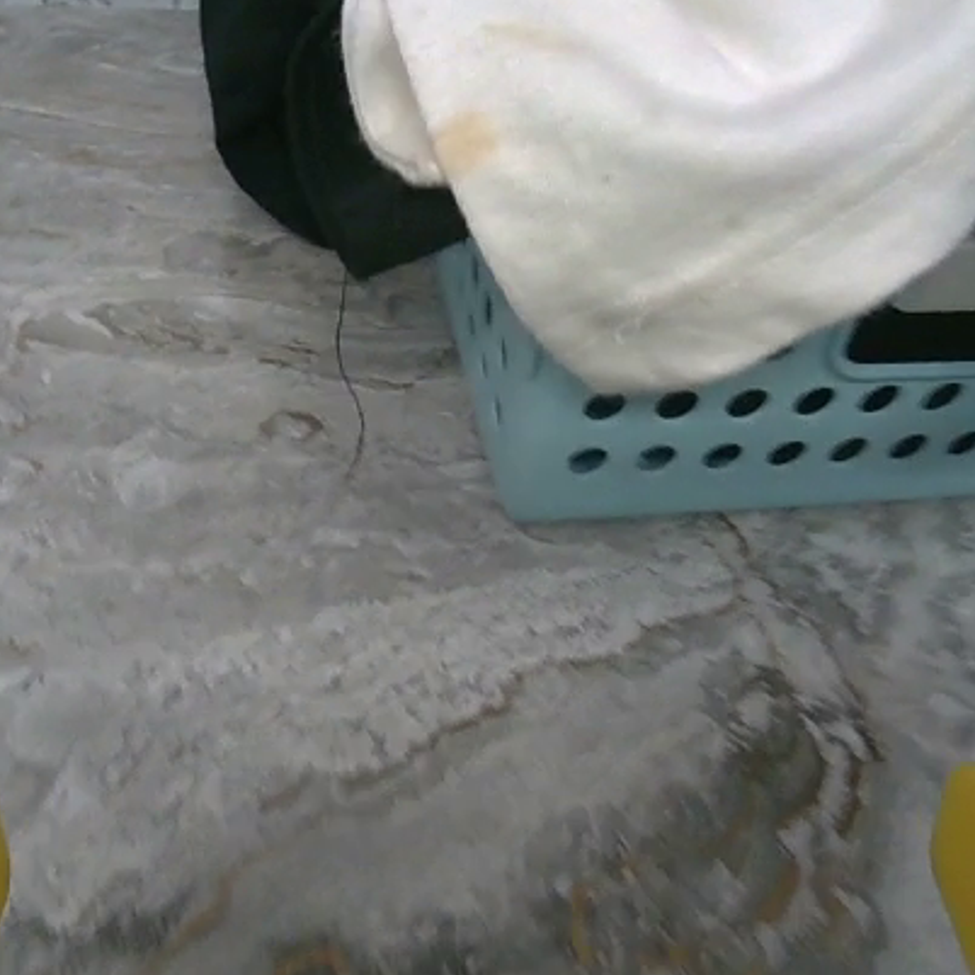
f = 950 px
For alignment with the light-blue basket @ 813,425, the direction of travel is right.
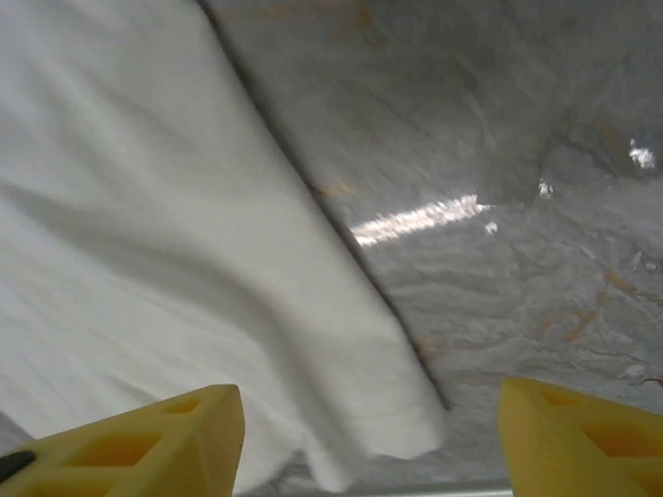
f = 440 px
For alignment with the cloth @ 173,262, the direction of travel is left.
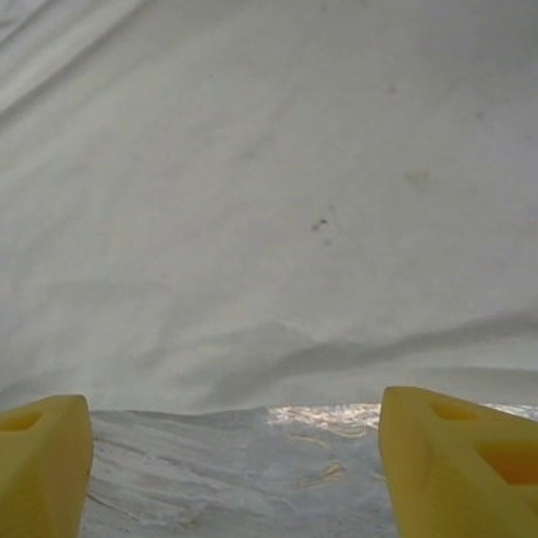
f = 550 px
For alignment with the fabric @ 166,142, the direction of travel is left.
